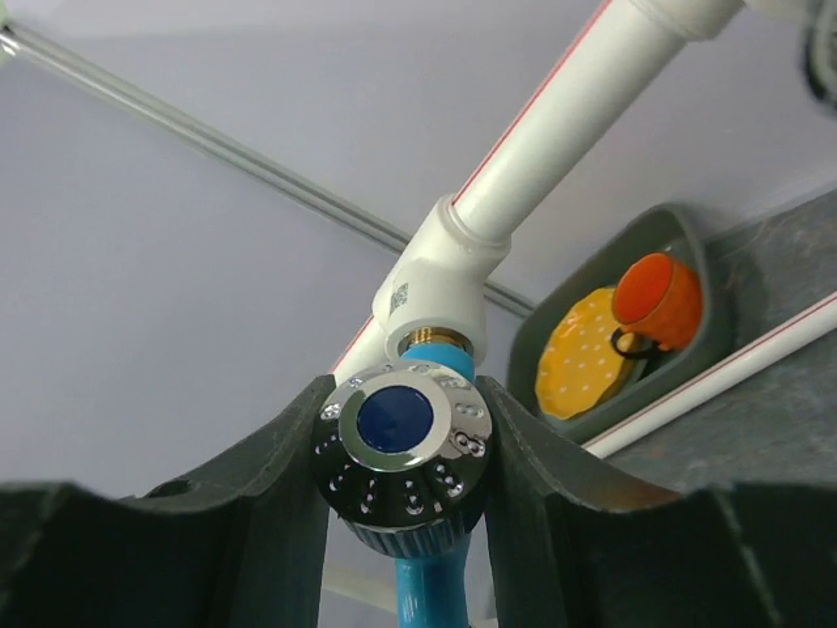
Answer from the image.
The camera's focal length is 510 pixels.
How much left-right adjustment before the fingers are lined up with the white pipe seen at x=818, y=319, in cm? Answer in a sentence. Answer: The lateral shift required before the jaws line up with the white pipe seen at x=818, y=319 is 34.8 cm to the right.
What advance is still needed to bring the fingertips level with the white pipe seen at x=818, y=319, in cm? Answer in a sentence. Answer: The approach-axis offset between the TCP and the white pipe seen at x=818, y=319 is 19.5 cm.
